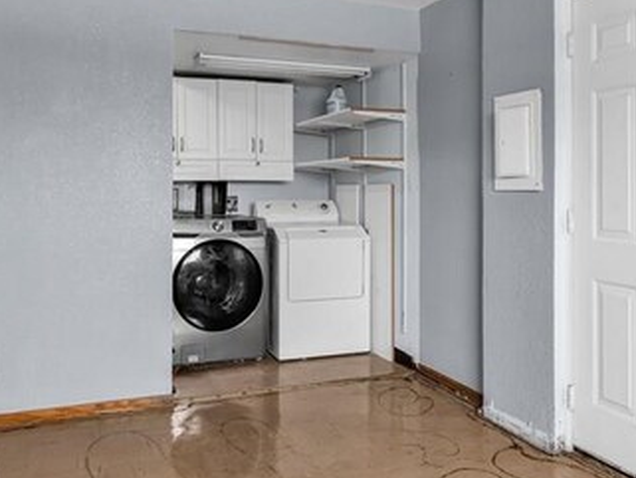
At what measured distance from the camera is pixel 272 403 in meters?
3.40

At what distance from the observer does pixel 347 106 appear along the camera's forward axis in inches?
180

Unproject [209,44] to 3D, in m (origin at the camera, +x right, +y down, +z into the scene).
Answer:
(-0.64, -1.14, 3.48)

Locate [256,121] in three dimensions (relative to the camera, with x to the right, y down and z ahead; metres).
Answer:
(-0.44, -0.84, 4.26)

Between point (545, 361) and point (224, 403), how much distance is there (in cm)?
165

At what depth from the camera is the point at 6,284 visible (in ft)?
9.82

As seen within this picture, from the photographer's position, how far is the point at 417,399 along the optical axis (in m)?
3.47

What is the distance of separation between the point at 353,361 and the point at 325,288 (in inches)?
20.1

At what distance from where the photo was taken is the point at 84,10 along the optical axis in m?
2.99

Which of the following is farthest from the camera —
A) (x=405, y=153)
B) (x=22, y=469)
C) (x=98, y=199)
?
(x=405, y=153)

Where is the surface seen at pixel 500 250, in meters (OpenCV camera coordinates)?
(0.89, 0.05, 3.03)

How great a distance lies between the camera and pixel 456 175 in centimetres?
348

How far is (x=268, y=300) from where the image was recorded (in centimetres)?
424

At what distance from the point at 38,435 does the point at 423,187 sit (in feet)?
8.15

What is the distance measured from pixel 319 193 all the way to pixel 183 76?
147cm

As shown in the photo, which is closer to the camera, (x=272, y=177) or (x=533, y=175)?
(x=533, y=175)

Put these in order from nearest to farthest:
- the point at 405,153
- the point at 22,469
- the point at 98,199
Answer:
the point at 22,469, the point at 98,199, the point at 405,153

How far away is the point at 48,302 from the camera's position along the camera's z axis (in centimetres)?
307

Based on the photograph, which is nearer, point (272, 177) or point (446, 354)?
point (446, 354)

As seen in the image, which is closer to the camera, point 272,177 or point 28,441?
point 28,441

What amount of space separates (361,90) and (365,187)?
0.77m

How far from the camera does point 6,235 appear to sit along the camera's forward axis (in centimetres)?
297

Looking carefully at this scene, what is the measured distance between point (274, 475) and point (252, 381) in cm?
119
